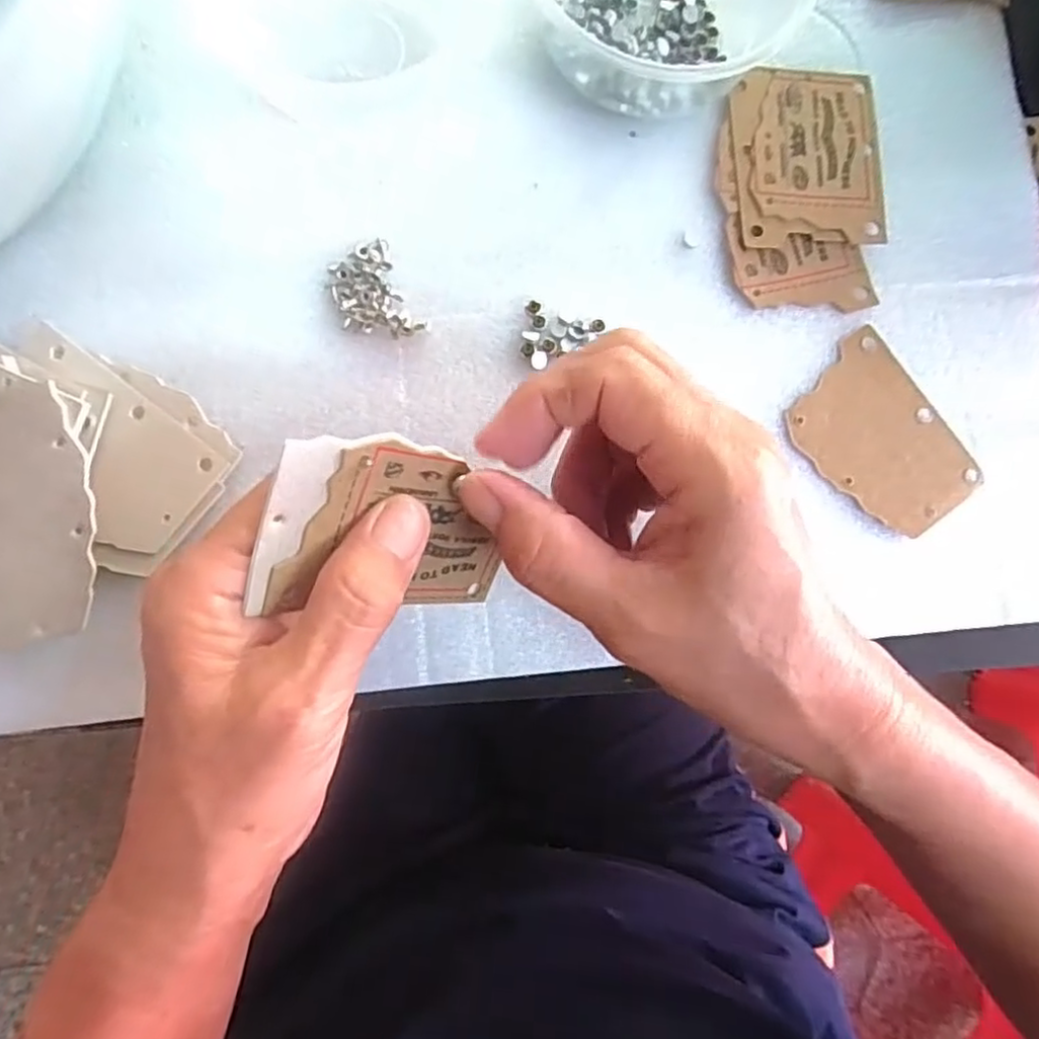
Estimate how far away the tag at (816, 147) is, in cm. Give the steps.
Opposite edges: (775, 68), (775, 248)
Physical size ≈ 7.5 cm
Size in the image = 248 − 68 = 180 px
Focal length ≈ 680 px
Distance from the camera = focal length × physical size / size in the image = 680 × 7.5 / 180 = 28.3 cm
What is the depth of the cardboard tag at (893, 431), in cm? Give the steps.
Opposite edges: (841, 338), (967, 499)
Physical size ≈ 8.1 cm
Size in the image = √((967 − 841)² + (499 − 338)²) = 204 px
Distance from the camera = focal length × physical size / size in the image = 680 × 8.1 / 204 = 27.0 cm
